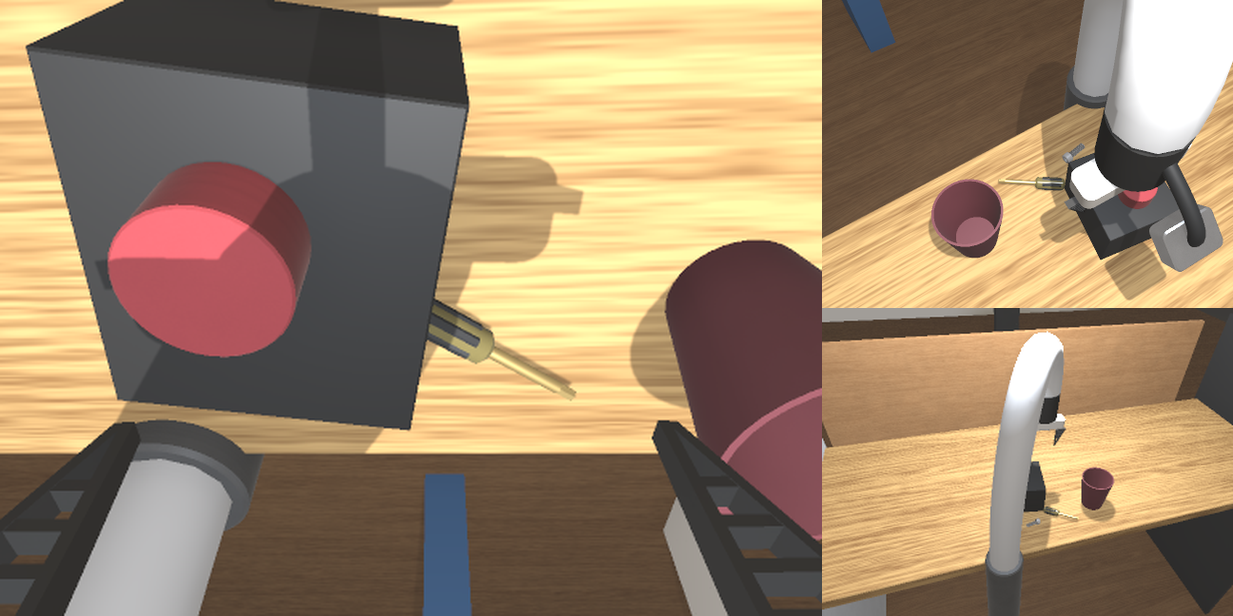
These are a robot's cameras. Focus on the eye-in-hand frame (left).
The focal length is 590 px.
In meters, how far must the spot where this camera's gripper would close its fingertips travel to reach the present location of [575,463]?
1.748

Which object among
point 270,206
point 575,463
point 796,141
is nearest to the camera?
point 270,206

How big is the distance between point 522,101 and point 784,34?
3.56 inches

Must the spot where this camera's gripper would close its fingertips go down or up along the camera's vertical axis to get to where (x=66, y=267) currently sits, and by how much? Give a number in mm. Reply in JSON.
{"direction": "up", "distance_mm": 39}

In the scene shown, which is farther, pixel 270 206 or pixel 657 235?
pixel 657 235

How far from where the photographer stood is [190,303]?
0.146 meters

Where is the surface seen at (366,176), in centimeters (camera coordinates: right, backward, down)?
(-1.1, -15.0, -3.3)

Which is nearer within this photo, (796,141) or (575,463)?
(796,141)

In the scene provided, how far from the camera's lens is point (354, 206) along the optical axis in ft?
0.510

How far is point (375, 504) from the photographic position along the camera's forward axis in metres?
1.874

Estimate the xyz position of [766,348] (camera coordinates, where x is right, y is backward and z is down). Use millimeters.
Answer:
(119, -198, 14)

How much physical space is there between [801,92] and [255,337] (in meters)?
0.212

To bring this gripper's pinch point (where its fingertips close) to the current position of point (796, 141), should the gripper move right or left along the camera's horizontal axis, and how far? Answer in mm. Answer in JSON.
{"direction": "right", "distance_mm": 150}

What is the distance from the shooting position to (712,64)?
21.0 centimetres

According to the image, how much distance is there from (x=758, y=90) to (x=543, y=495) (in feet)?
5.753

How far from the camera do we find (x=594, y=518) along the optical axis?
188.6 cm

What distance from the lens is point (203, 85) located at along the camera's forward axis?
0.451ft

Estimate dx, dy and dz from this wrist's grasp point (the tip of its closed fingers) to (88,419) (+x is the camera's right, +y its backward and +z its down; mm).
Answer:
(-181, -241, 44)

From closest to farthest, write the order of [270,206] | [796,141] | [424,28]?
[270,206] → [424,28] → [796,141]

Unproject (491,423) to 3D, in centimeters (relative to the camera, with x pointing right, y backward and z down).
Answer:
(4.5, -32.9, 6.5)

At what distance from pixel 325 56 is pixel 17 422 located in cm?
30.5

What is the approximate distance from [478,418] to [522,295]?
0.085 metres

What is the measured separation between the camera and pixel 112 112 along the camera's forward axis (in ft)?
0.466

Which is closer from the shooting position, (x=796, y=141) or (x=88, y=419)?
(x=796, y=141)

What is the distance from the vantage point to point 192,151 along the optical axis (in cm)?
14.8

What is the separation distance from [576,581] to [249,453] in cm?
210.5

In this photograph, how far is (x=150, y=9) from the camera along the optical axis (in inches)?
6.80
